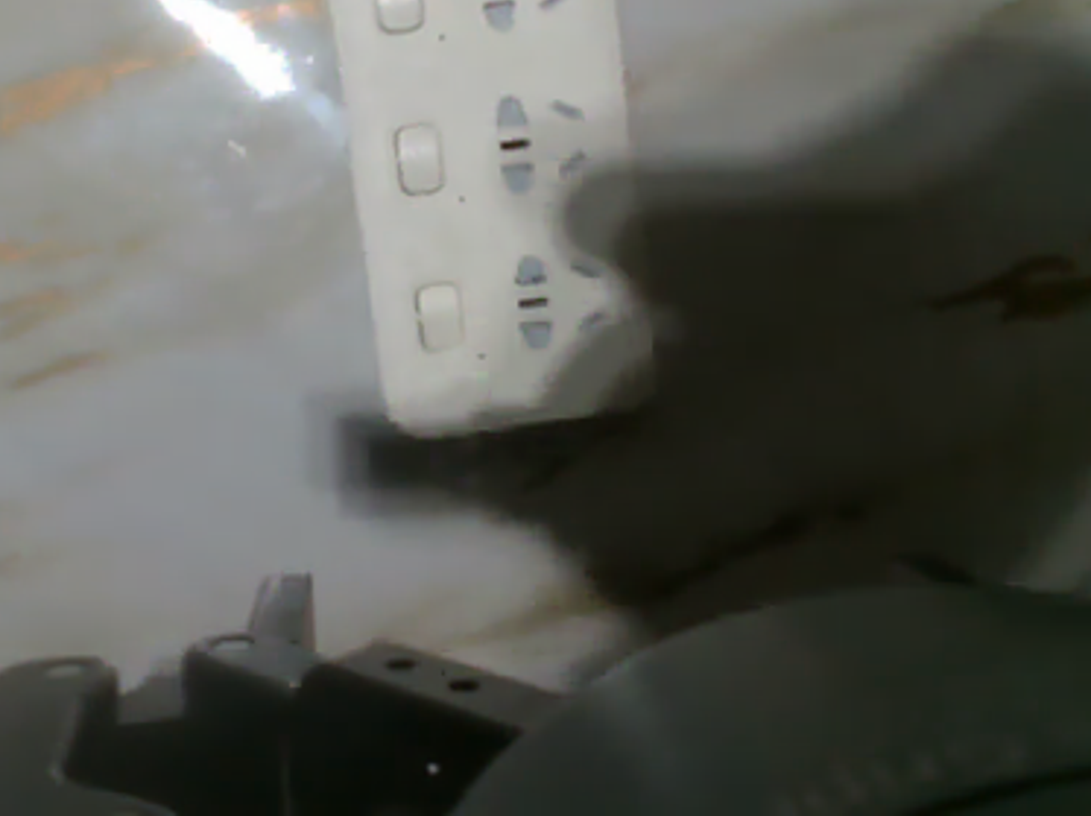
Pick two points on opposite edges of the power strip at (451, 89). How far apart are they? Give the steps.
Physical span ≈ 7.1 cm
Edges: (345, 101), (621, 72)
Span in pixels = √((621 − 345)² + (101 − 72)²) = 278 px
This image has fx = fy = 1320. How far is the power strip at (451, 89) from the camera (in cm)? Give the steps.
Distance from the camera = focal length × physical span / span in pixels = 1320 × 7.1 / 278 = 33.7 cm
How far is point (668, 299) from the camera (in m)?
0.375
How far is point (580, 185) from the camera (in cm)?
34.3
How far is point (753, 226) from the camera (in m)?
0.373
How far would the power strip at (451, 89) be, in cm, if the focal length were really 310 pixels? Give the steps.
Distance from the camera = focal length × physical span / span in pixels = 310 × 7.1 / 278 = 7.9 cm
